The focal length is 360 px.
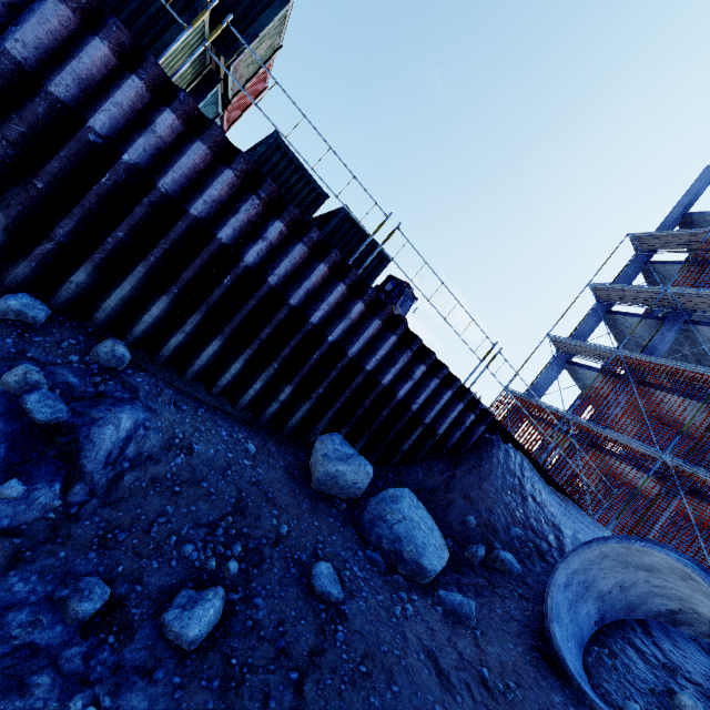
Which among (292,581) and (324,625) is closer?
(324,625)

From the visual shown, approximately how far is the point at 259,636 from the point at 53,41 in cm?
721

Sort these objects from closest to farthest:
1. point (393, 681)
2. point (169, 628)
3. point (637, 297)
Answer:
point (169, 628) < point (393, 681) < point (637, 297)

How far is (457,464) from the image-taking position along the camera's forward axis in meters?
8.05

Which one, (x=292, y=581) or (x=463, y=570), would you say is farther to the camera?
(x=463, y=570)

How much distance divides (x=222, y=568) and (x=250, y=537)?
54 cm

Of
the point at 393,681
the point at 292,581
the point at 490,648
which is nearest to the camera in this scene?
the point at 393,681

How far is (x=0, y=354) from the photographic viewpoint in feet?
13.1

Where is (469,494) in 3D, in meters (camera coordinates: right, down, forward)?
(2.45, 2.98, 7.59)

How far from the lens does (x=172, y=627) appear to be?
301cm

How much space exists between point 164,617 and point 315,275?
4930mm

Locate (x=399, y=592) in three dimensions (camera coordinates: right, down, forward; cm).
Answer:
(57, 302, 450)

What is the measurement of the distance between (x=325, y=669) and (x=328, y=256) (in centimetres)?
549

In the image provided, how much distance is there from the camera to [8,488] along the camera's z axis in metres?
3.19

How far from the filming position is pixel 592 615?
18.0ft

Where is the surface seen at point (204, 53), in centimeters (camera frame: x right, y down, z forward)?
(-389, -780, 920)

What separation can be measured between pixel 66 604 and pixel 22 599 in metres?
0.31

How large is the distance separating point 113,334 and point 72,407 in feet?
5.67

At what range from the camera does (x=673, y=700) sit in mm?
4473

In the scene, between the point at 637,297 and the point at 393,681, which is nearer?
the point at 393,681

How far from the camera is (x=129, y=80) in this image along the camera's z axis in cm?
470

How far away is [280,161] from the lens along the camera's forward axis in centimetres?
1081

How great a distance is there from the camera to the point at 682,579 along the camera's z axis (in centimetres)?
478
